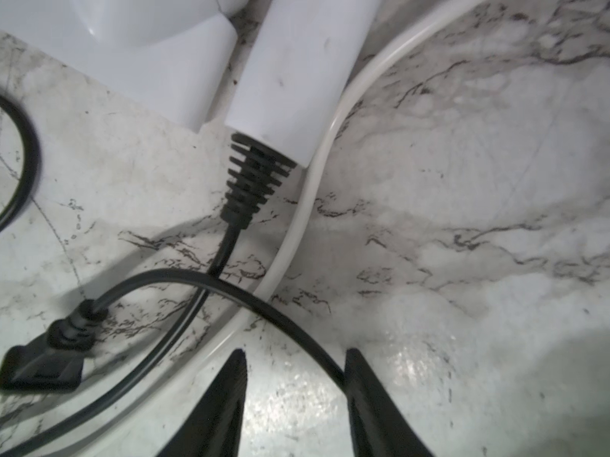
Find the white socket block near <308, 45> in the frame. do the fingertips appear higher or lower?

Lower

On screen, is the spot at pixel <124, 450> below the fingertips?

Yes

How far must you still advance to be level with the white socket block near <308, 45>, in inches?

About 0.9 inches

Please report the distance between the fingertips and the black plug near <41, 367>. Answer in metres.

About 0.105 metres

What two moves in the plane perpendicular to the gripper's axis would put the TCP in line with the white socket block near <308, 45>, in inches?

0.1 inches right, then 3.8 inches up

